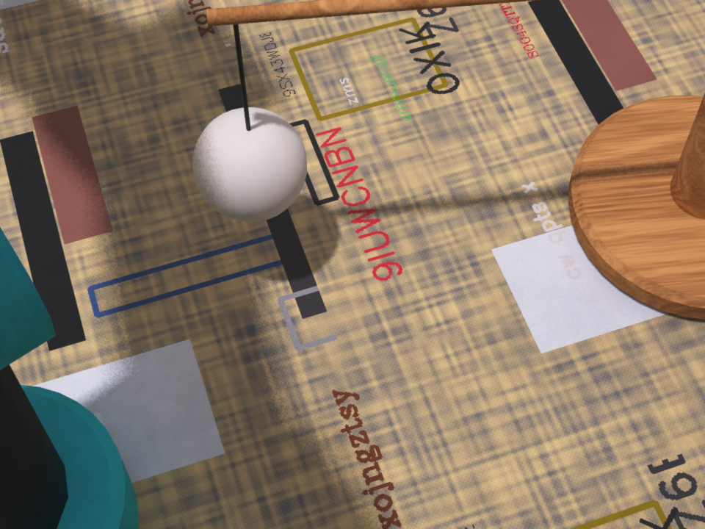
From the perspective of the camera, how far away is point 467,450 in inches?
16.37

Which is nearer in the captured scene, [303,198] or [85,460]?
[85,460]

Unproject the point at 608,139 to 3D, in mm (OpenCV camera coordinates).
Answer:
(102, -49, 470)

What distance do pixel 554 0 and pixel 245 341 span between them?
21.6 cm

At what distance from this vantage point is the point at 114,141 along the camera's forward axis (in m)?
0.488

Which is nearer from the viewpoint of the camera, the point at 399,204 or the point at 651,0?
the point at 399,204

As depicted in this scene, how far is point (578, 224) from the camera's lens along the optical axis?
0.455m

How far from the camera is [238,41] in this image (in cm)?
35.8

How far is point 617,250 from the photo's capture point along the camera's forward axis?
44.3 centimetres

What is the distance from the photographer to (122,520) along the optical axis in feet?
1.221

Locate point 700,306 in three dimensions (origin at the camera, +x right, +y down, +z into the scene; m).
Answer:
(0.128, 0.015, 0.433)

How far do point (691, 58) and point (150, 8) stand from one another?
0.782 ft

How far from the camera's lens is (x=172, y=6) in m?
0.528

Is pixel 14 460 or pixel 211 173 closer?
pixel 14 460

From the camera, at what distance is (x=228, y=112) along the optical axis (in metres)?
0.405

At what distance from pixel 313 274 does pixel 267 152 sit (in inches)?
2.92

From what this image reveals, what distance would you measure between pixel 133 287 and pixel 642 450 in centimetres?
19.7
